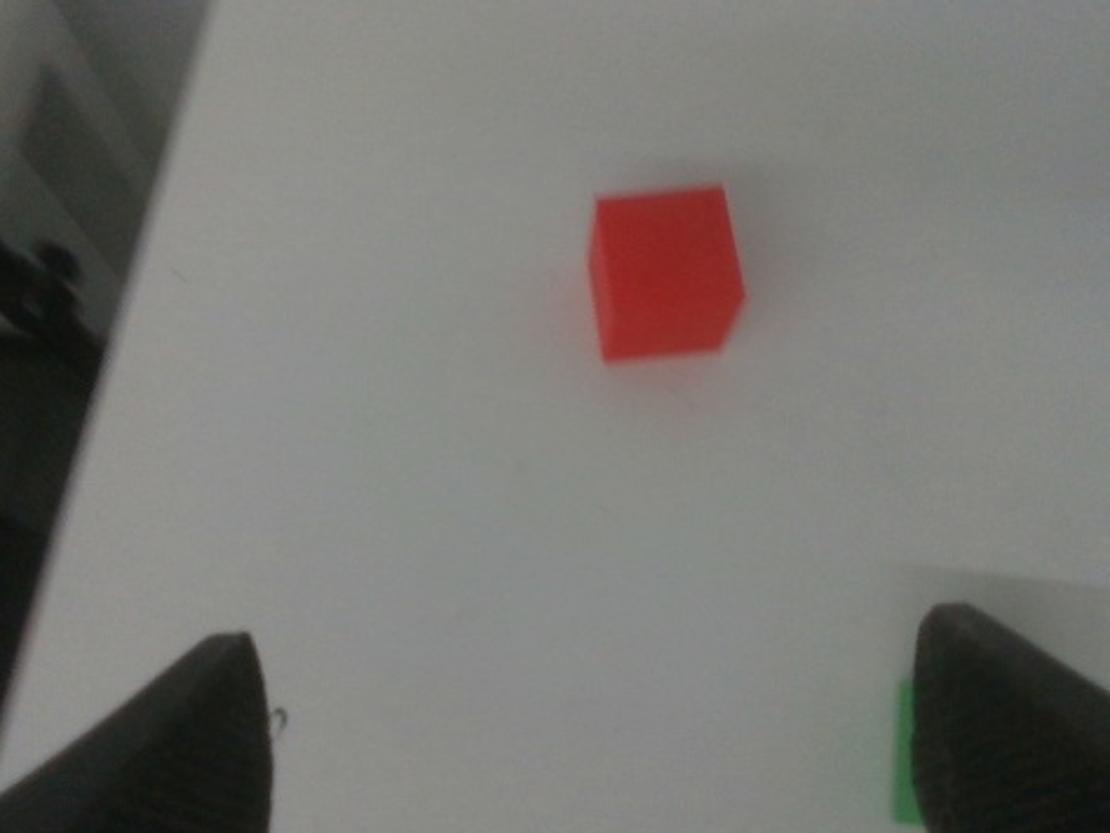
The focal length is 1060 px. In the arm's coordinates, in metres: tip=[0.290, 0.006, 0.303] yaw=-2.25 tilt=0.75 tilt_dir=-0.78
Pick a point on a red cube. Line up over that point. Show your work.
Red cube: pixel (665, 273)
Spot straight below the gripper: (521, 801)
Error right in the picture ≈ 0.052 m
Error up in the picture ≈ 0.177 m
Picture right, in the arm's axes = (cos(yaw), sin(yaw)) = (cos(-2.25), sin(-2.25)) = (-0.628, -0.778)
Picture up, in the arm's axes = (-sin(yaw), cos(yaw)) = (0.778, -0.628)
Move = error right × picture right + error up × picture up = 0.052 × (-0.628, -0.778) + 0.177 × (0.778, -0.628) = (0.105, -0.152) m
New position = tip + move = (0.290, 0.006) + (0.105, -0.152) = (0.395, -0.146) m
Length of the move = √(0.105² + (-0.152)²) = 0.185 m
Already lined up (within 0.02 m)? 0.185 ≥ 0.02, so no
